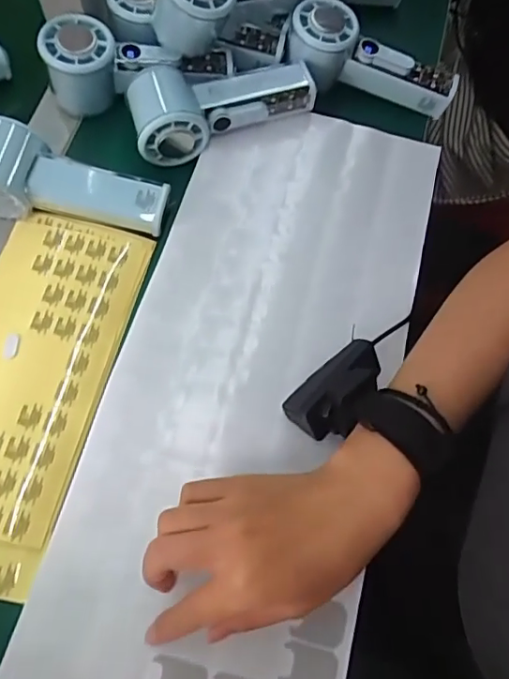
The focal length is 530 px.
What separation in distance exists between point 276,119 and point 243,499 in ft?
1.043

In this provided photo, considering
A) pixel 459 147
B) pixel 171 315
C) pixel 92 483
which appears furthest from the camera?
pixel 459 147

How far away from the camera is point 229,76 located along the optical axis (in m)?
0.436

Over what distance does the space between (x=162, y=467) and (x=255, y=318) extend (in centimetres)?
12.4

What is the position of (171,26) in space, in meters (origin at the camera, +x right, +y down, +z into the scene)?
(-0.064, -0.241, 0.400)

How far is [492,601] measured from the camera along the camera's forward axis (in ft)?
0.935

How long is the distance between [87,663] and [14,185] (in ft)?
1.057

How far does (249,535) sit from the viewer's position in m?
0.289

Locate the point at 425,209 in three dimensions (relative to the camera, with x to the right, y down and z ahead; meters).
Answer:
(0.143, -0.109, 0.438)

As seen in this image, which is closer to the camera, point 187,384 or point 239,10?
point 187,384

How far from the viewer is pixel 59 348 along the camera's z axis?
1.251 ft

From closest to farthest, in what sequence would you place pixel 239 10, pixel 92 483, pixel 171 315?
pixel 92 483 → pixel 171 315 → pixel 239 10

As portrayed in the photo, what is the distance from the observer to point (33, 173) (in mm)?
398

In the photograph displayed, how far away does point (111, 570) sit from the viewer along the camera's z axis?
33.9cm

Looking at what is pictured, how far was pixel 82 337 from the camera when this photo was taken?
1.269 feet

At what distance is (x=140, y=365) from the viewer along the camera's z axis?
1.221 feet

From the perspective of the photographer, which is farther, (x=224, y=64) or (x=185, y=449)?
(x=224, y=64)

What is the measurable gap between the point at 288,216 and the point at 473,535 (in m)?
0.264

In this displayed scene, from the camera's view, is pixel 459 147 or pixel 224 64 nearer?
pixel 224 64

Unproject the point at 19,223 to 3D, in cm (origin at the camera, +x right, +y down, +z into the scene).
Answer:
(-18.6, -9.2, 41.7)

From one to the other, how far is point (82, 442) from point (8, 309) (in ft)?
0.370

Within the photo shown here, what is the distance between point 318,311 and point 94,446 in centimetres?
18.6

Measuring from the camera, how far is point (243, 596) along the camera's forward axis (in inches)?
10.96
